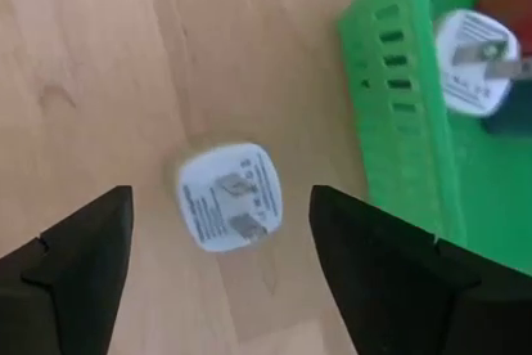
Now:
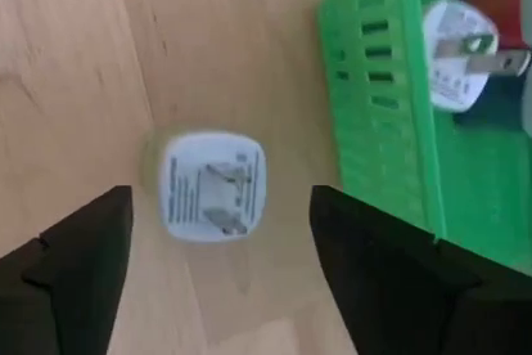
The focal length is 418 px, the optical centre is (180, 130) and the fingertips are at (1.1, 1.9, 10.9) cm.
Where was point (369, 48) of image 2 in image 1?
[388, 57]
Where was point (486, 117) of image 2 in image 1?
[513, 122]
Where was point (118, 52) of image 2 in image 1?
[152, 65]
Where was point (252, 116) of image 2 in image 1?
[281, 122]
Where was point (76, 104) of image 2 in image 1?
[114, 113]
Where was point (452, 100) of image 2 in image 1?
[474, 105]
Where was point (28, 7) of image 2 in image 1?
[72, 25]
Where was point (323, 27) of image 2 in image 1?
[344, 39]
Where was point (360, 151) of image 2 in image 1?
[382, 155]
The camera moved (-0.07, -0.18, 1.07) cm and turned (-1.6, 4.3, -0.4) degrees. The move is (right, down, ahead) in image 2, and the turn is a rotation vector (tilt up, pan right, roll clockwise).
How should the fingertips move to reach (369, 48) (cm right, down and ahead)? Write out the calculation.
Same point in image 1: (388, 57)
Lens distortion: small
Without the rotation = (388, 57) rotated by (1.6, -4.3, 0.4) degrees = (352, 49)
Parallax in x = 352 - 369 = -17 px
Pixels from centre = 352 - 180 = 172 px
Depth = (focal length × move right - pixels from centre × move ahead) / parallax = (418 × (-0.07) - 172 × 1.07) / (-17) = (-29.26 - 184.04) / (-17) = -213.3 / (-17) = 12.5 cm
Right of the camera = (x - centre x) × depth / focal length = (369 - 180) × 12.5 / 418 = 5.7 cm
Down from the camera = (y - centre y) × depth / focal length = (48 - 130) × 12.5 / 418 = -2.5 cm
Offset = (right, down, depth) - fingertips = (5.7, -2.5, 12.5) - (1.1, 1.9, 10.9) = (4.6, -4.4, 1.6) cm
Would the fingertips close on that exact spot? no
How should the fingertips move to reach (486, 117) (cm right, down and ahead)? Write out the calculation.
Same point in image 1: (513, 122)
Lens distortion: small
Without the rotation = (513, 122) rotated by (1.6, -4.3, 0.4) degrees = (465, 113)
Parallax in x = 465 - 486 = -21 px
Pixels from centre = 465 - 180 = 285 px
Depth = (focal length × move right - pixels from centre × move ahead) / parallax = (418 × (-0.07) - 285 × 1.07) / (-21) = (-29.26 - 304.95) / (-21) = -334.21 / (-21) = 15.9 cm
Right of the camera ≈ 11.8 cm
Down from the camera ≈ -0.5 cm
Offset = (right, down, depth) - fingertips = (11.8, -0.5, 15.9) - (1.1, 1.9, 10.9) = (10.7, -2.4, 5.0) cm
Would the fingertips close on that exact spot? no
